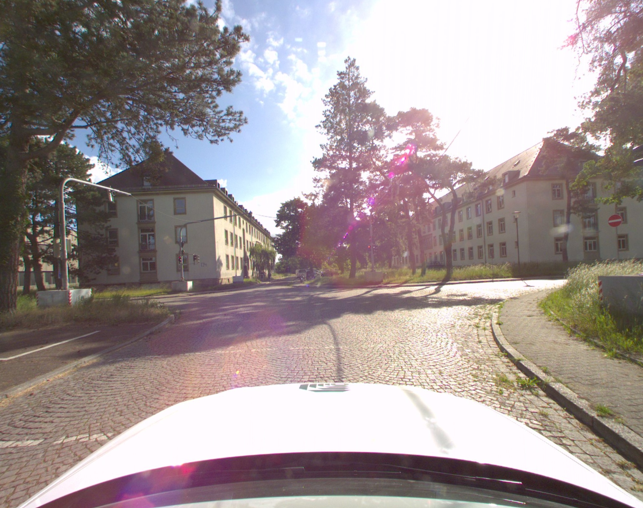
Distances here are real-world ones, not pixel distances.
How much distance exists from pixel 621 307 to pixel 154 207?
41.8 meters

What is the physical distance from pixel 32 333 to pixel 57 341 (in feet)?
5.90

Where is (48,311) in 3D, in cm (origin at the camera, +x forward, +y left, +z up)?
(1194, 1089, -226)

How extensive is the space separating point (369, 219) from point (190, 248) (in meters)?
22.3

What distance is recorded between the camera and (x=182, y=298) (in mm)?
21095

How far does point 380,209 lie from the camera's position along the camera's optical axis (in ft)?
106

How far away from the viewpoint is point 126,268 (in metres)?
36.9

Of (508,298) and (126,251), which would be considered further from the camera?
(126,251)

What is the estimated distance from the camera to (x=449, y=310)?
9.93 metres

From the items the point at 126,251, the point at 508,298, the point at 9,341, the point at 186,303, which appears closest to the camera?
the point at 9,341

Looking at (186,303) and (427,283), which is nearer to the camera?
(186,303)

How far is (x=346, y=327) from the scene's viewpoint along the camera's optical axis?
7.55m

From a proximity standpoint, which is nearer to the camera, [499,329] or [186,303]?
[499,329]

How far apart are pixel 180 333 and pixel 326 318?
13.4 ft

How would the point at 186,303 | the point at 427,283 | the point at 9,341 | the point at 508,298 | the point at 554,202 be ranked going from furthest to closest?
the point at 554,202, the point at 427,283, the point at 186,303, the point at 508,298, the point at 9,341

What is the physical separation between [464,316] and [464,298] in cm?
520

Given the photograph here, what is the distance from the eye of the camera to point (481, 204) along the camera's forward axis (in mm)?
50099

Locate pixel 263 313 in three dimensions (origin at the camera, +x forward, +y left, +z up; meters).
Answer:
(10.93, 2.11, -2.15)

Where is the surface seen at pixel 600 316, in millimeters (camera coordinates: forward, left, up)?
(5296, -4866, -1080)

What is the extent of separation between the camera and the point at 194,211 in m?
37.7

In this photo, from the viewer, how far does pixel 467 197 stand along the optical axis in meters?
25.1

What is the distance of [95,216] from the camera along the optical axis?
31328mm

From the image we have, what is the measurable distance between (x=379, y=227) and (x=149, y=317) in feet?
76.2
